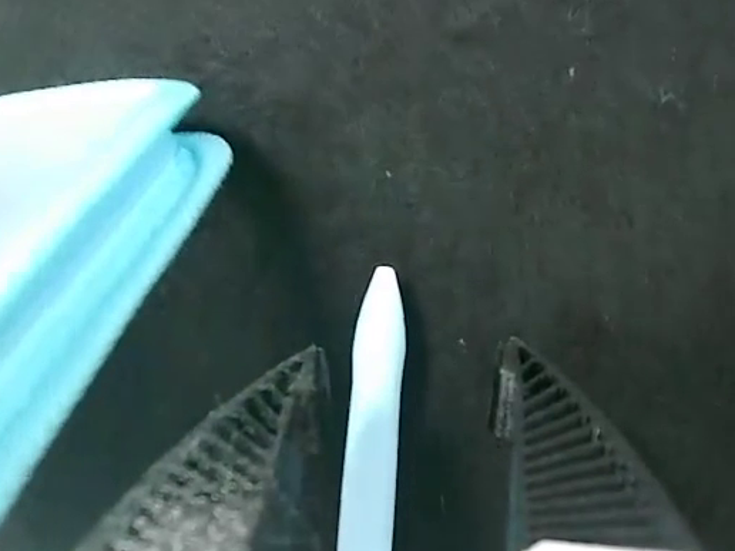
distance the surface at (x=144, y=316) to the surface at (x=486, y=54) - 107 millimeters
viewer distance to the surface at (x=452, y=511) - 139 millimeters
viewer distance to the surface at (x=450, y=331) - 146 millimeters
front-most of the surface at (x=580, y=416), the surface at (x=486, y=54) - the surface at (x=580, y=416)
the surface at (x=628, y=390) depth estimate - 134 millimeters
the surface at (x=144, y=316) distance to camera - 166 millimeters
